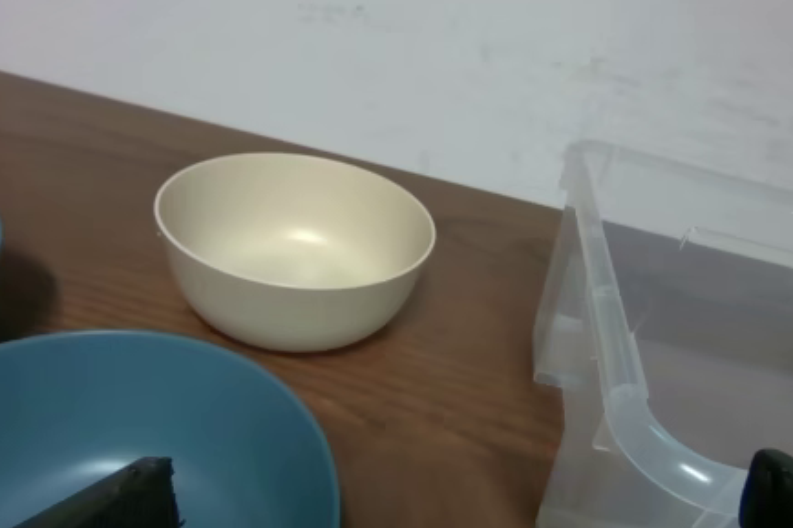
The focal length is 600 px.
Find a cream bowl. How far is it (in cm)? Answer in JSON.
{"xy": [300, 238], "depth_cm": 43.9}
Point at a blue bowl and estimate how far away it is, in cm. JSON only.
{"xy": [2, 428], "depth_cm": 24.1}
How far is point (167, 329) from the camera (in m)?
0.348
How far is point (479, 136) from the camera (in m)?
0.583
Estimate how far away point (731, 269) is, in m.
0.408
